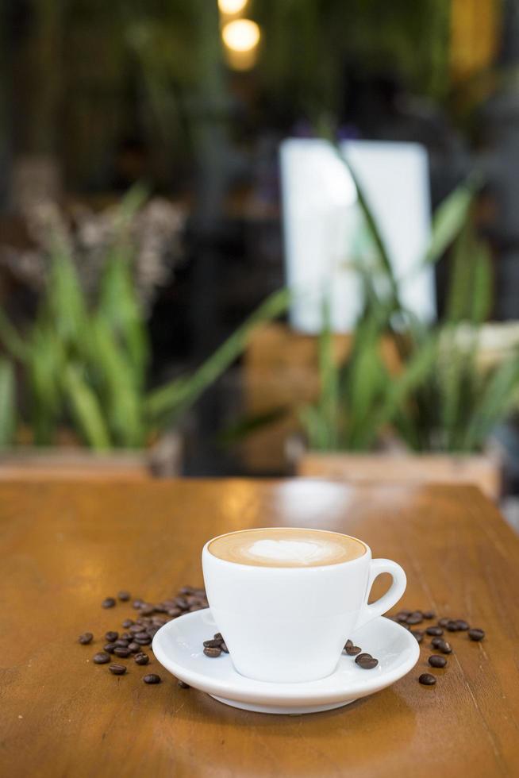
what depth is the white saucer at 74.9 centimeters
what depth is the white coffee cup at 79.0 centimeters
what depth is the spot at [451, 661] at 85.8 centimeters
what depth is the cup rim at 79.3 centimeters
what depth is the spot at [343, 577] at 79.4 centimeters
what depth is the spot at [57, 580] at 103.4 centimeters
